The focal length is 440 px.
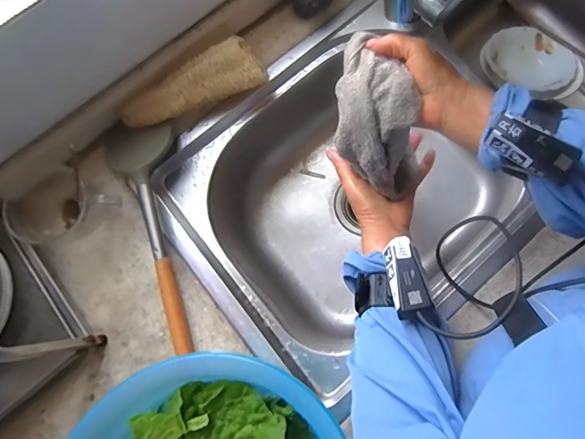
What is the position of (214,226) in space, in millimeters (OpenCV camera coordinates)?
(-101, 5, 642)

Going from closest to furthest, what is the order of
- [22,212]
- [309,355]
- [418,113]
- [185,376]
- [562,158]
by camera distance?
[562,158]
[418,113]
[185,376]
[309,355]
[22,212]

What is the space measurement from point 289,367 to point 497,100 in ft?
1.297

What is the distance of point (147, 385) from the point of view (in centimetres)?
50.4

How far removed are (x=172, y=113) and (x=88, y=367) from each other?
0.327 m

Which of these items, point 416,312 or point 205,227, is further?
point 205,227

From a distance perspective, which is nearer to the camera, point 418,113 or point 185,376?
point 418,113

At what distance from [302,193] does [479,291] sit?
358 mm

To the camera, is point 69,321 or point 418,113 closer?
point 418,113

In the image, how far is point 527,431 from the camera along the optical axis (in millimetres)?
234

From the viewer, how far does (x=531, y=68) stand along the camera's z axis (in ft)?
2.291

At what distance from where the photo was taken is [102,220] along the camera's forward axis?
0.636 metres

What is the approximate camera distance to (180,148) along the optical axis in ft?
2.124

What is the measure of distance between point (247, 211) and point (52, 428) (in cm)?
36.1

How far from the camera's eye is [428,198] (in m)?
0.761

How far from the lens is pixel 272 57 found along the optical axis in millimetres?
633

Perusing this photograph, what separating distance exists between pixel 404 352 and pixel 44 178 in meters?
0.528

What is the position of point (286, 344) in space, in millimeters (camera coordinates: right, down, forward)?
(-1, 151, 584)

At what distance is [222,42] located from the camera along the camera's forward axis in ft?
1.888

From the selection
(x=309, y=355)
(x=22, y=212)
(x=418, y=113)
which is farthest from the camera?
(x=22, y=212)

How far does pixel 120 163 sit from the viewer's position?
631 mm

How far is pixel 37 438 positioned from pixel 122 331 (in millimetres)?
141

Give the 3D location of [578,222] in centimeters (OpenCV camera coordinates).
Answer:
(24.5, 0.3, 34.3)
